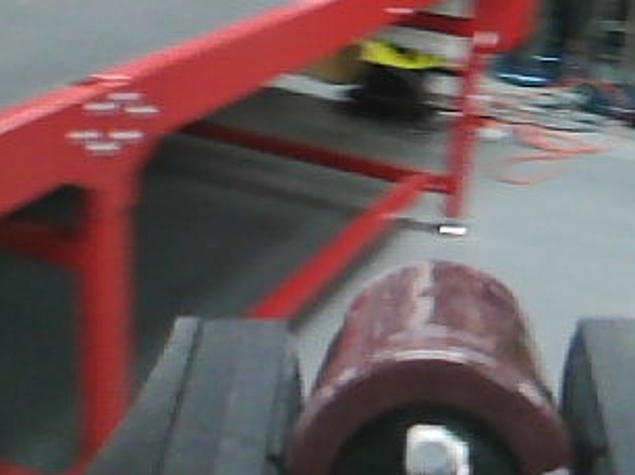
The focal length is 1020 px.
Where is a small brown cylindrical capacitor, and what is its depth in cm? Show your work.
Position in the image: (426, 453)
Edges: (289, 450), (569, 450)
Size in pixels = 569 - 289 = 280 px
Physical size ~ 2.7 cm
Depth = focal length * physical size / size in pixels = 1020 * 2.7 / 280 = 9.8 cm
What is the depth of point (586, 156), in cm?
355.3
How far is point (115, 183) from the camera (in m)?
1.173
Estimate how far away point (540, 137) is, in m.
3.646
